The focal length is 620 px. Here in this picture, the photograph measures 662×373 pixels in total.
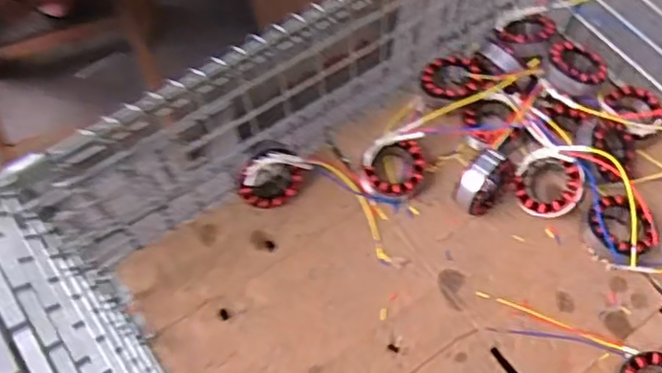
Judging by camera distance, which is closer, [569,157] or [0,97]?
[569,157]

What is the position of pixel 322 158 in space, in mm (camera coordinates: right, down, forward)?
(-11, -39, 856)

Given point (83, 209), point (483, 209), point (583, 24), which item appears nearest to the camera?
point (83, 209)

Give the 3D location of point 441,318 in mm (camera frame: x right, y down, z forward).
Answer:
(136, 162, 764)

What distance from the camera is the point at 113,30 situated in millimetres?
1023

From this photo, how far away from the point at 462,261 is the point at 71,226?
48.2 centimetres

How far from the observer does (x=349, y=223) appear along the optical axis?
32.52 inches

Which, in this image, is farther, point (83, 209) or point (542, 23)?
point (542, 23)

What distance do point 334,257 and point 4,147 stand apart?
528 mm

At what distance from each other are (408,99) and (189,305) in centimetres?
41.2

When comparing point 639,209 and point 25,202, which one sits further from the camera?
point 639,209

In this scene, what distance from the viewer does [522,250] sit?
0.802 meters

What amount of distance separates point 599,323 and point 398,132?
0.344 meters

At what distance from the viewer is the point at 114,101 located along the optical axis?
1.148 metres

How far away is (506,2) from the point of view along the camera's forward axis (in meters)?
0.952

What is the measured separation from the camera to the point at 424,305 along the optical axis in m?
0.771

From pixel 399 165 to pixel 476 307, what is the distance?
217 mm

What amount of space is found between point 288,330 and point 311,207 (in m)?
0.165

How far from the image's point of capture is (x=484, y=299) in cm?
76.5

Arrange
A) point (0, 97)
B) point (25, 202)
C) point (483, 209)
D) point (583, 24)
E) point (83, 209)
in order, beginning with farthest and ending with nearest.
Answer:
point (0, 97)
point (583, 24)
point (483, 209)
point (83, 209)
point (25, 202)

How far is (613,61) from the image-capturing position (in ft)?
2.904

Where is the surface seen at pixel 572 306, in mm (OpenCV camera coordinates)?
(299, 149, 768)

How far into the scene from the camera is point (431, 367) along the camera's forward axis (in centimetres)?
74.1
